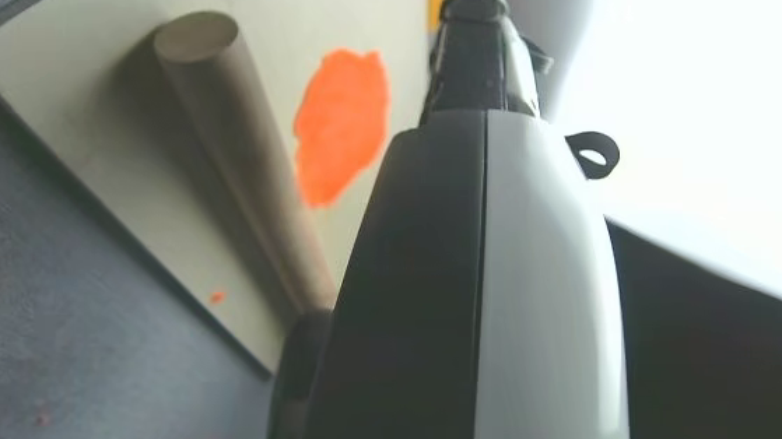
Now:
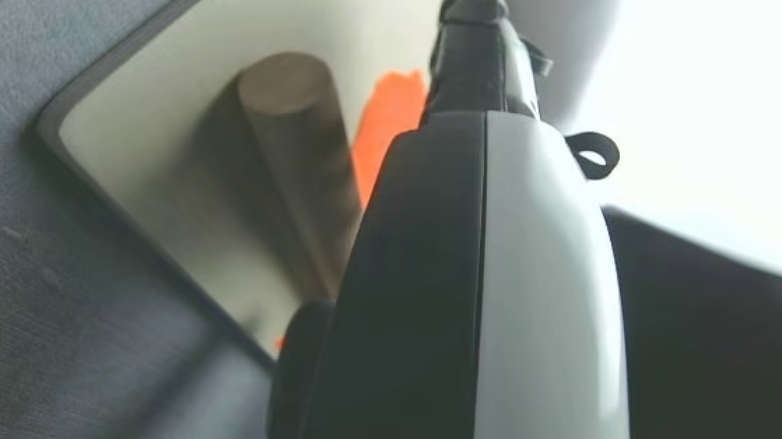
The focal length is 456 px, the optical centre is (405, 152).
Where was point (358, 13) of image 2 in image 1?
out of view
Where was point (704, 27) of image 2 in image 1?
[674, 29]
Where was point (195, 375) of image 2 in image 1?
[125, 312]
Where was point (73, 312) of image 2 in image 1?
out of view
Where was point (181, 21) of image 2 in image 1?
out of view
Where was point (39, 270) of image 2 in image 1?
out of view
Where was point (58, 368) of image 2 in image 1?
out of view
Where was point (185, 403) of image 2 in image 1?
[114, 338]
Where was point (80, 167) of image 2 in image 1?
out of view
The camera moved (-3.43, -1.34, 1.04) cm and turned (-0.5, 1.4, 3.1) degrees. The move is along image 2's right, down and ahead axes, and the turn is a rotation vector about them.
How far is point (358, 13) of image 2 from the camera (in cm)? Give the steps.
Same point in image 1: out of view, so can't triangulate
Depth by eye ≈ 17.7 cm
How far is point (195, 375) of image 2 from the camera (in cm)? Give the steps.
Same point in image 1: (125, 312)
Lens distortion: small
Corrected for the turn = (125, 312) rotated by (0.5, -1.4, -3.1) degrees = (119, 325)
Disparity in x = 119 - 195 = -76 px
Pixels from centre = 119 - 405 = -286 px
Depth = (focal length · move right - pixels from centre · move ahead) / disparity = (456 · (-3.43) - (-286) · 1.04) / (-76) = (-1564.08 - (-297.44)) / (-76) = -1266.64 / (-76) = 16.7 cm
